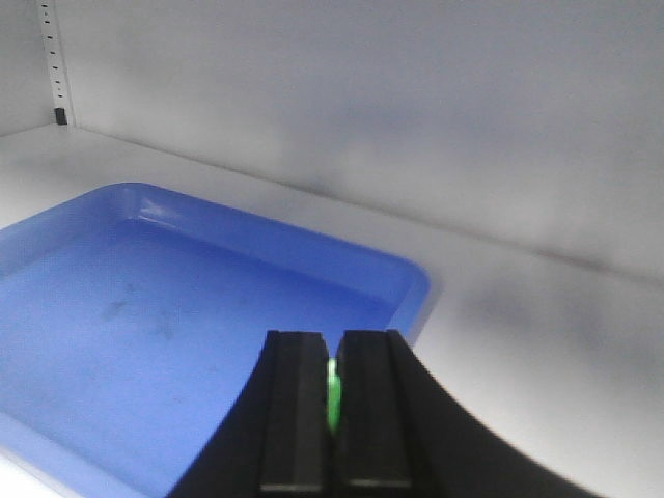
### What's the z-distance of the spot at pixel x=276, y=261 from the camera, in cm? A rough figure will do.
It's roughly 44 centimeters from the lens.

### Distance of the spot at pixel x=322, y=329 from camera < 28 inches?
yep

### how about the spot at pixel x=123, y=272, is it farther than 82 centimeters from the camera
nope

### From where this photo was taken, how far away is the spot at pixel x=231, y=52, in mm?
579 millimeters from the camera.

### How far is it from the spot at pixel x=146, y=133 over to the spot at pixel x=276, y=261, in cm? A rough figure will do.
approx 35 centimeters

